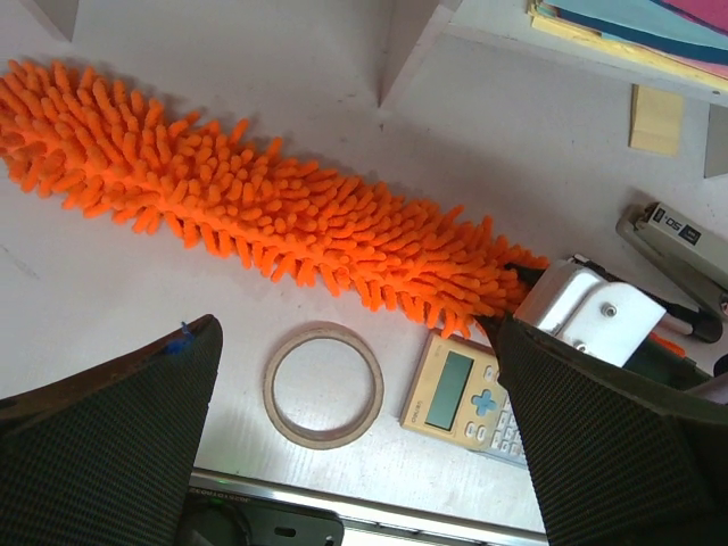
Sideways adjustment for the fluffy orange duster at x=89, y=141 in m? 0.182 left
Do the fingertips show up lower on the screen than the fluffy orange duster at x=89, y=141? yes
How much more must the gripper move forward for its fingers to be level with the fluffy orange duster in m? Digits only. 0.175
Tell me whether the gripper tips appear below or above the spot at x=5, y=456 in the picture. above
